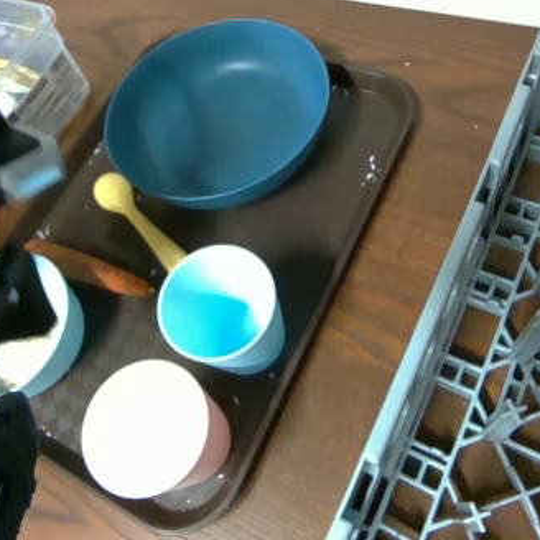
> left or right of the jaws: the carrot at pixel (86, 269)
left
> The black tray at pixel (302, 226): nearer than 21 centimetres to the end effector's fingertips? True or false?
false
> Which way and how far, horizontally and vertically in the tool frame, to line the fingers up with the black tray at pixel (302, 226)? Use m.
right 0.009 metres / down 0.102 metres
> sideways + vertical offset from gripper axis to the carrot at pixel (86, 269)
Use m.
left 0.172 metres / down 0.136 metres
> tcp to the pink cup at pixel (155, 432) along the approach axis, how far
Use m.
0.162 metres
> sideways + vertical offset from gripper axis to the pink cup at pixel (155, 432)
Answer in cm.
left 7.8 centimetres / down 15.7 centimetres
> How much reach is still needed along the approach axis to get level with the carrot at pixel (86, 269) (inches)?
12.8 inches
